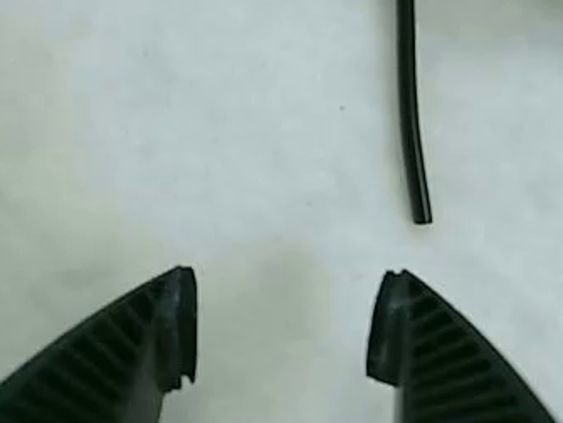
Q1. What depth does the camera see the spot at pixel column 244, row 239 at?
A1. 0.158 m

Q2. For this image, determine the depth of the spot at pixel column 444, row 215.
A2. 0.152 m

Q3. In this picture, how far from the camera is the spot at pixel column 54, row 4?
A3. 0.166 m

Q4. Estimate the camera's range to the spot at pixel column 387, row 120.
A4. 0.154 m

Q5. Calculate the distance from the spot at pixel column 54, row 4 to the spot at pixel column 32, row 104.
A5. 0.023 m

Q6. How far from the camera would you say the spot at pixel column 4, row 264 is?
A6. 0.167 m

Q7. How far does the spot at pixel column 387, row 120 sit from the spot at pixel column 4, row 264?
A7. 0.090 m

